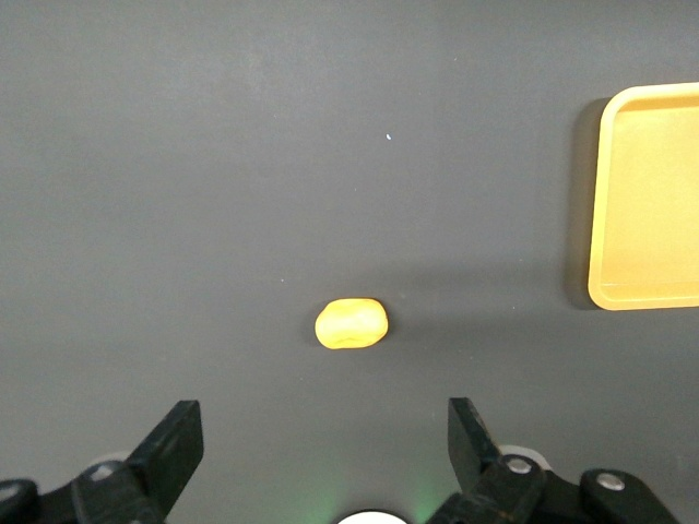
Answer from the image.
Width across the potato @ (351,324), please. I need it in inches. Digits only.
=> 2.5
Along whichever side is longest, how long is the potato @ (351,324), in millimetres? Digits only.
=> 91
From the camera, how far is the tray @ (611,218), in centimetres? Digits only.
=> 52.4
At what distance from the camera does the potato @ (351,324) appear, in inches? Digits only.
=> 20.2
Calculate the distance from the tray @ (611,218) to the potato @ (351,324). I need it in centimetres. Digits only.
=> 35.0
